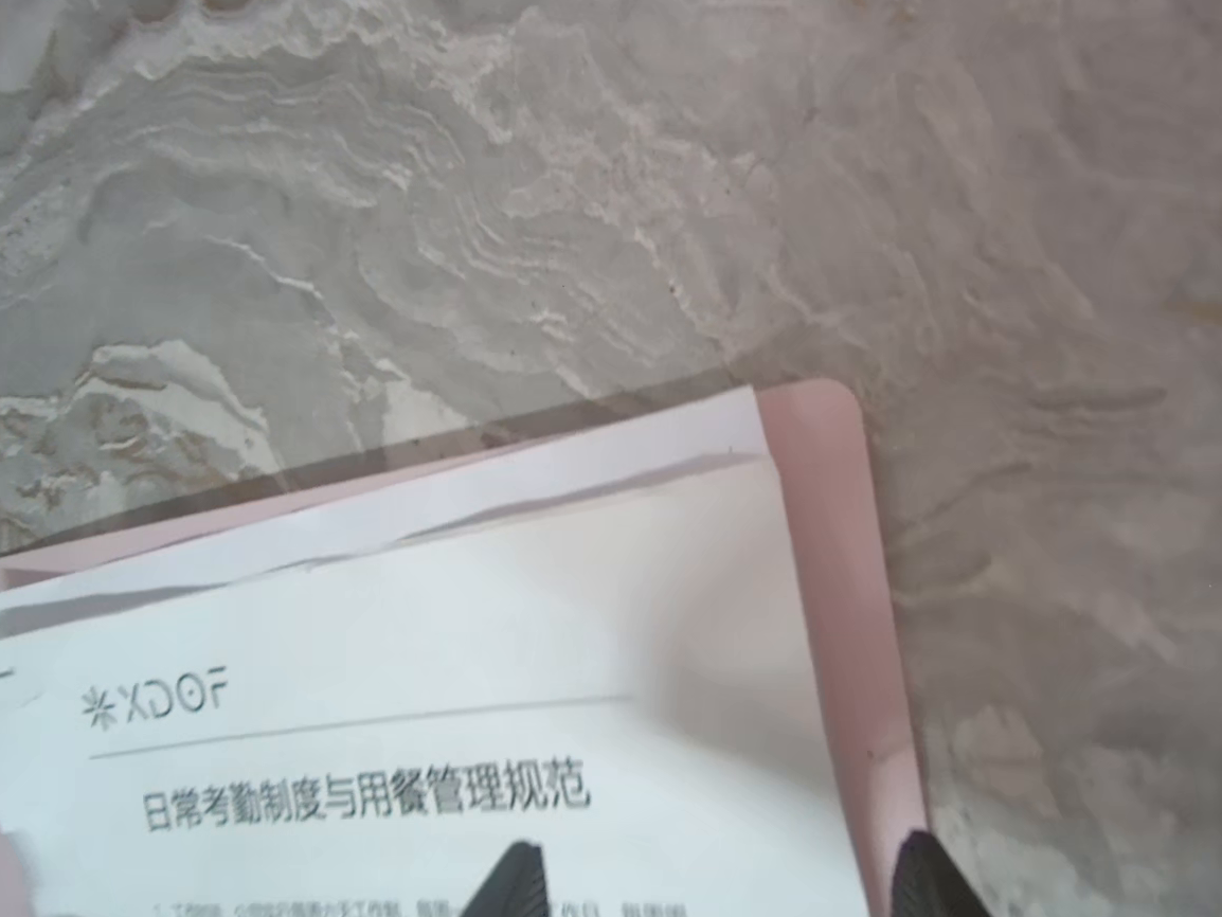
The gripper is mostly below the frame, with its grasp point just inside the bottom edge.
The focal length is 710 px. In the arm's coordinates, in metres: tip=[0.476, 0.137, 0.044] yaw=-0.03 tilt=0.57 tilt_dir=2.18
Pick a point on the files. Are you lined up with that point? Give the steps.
Files: at (397, 734)
Spot straight below the gripper: (752, 794)
Error right in the picture ≈ -0.073 m
Error up in the picture ≈ 0.001 m
Picture right, in the arm's axes = (cos(yaw), sin(yaw)) = (cos(-0.03), sin(-0.03)) = (1.000, -0.030)
Picture up, in the arm's axes = (-sin(yaw), cos(yaw)) = (0.030, 1.000)
Move = error right · picture right + error up · picture up = -0.073 · (1.000, -0.030) + 0.001 · (0.030, 1.000) = (-0.073, 0.003) m
Target = tip + move = (0.476, 0.137) + (-0.073, 0.003) = (0.403, 0.140) m
Length of the move = √((-0.073)² + 0.003²) = 0.073 m
Lined up (within 0.02 m)? 0.073 ≥ 0.02, so no
